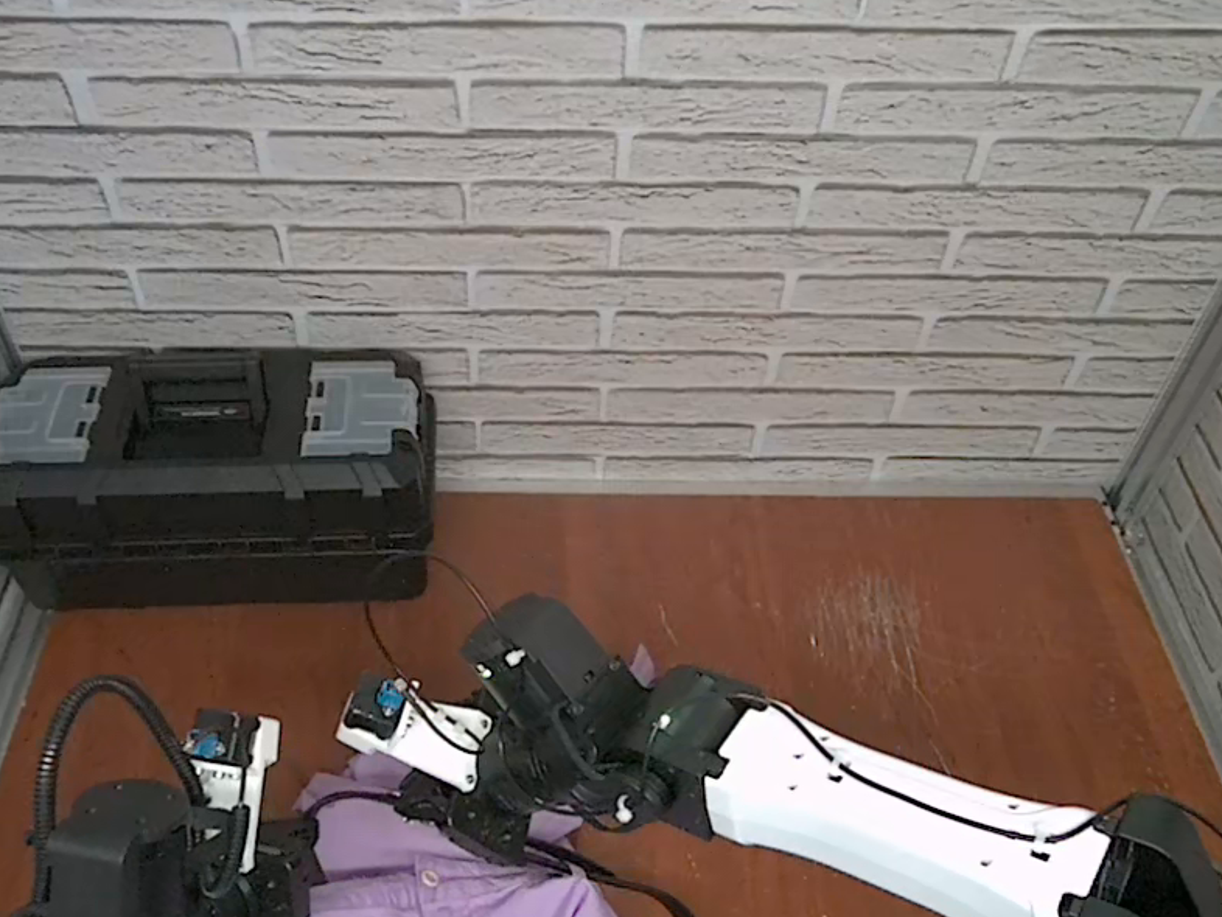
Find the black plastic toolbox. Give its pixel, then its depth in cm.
(103, 479), 99.5 cm
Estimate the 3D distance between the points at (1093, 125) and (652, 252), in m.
0.39
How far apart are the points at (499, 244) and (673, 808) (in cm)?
64.3
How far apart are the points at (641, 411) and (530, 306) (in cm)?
17.6
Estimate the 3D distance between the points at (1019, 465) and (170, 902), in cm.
104.1
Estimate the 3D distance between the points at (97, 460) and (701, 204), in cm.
59.0
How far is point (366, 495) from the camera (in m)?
1.00
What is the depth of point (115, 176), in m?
0.99
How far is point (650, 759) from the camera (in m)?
0.58
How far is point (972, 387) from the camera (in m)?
1.18
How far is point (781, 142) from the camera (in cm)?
97.0
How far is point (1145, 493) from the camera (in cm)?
124.0
